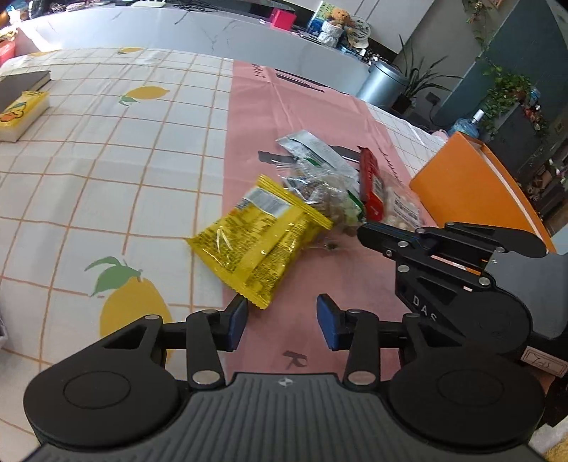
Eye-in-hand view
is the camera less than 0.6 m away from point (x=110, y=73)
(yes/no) yes
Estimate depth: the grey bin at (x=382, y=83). 1.409 m
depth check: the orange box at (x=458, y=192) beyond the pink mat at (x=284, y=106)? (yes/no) no
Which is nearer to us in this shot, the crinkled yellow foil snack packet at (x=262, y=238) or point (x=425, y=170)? the crinkled yellow foil snack packet at (x=262, y=238)
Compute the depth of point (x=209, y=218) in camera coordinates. 0.200 m
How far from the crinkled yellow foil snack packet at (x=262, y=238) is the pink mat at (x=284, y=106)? 0.260 m
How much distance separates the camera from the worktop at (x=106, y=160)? 0.190 m
